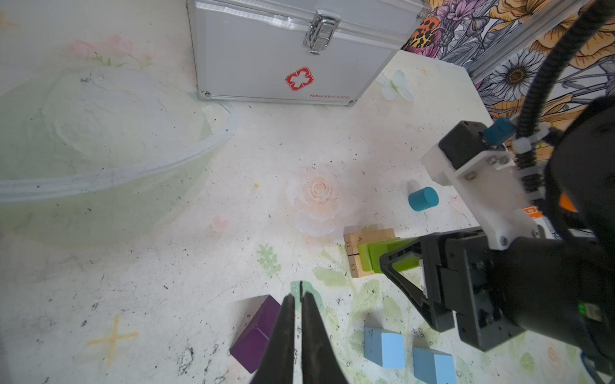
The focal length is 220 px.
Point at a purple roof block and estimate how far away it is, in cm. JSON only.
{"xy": [248, 348], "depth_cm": 19.5}
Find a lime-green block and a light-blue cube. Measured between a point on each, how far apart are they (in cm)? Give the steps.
Lime-green block: at (370, 251), depth ≈ 25.2 cm
Light-blue cube: at (385, 352), depth ≈ 22.6 cm
Offset in the image plane ≈ 9.2 cm
Depth offset = 25.2 - 22.6 = 2.6 cm
Distance = √(offset in the image plane² + depth offset²) = √(9.2² + 2.6²) = 9.6 cm
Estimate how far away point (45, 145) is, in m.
0.204
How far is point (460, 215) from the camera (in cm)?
39.1
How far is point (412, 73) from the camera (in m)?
0.504
